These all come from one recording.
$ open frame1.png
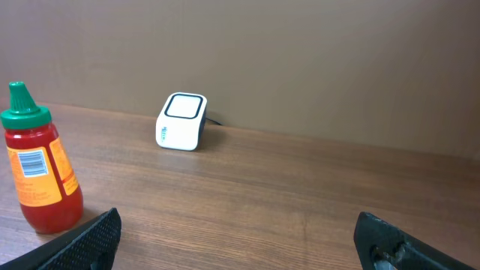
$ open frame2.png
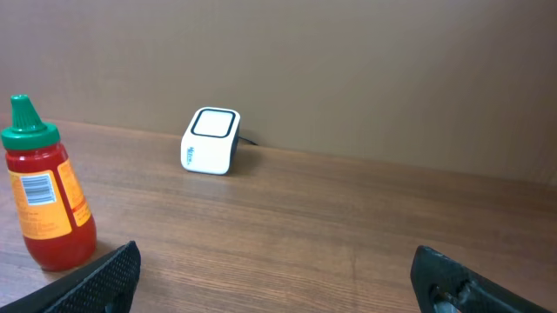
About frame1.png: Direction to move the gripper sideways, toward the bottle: left.
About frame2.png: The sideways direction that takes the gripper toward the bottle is left.
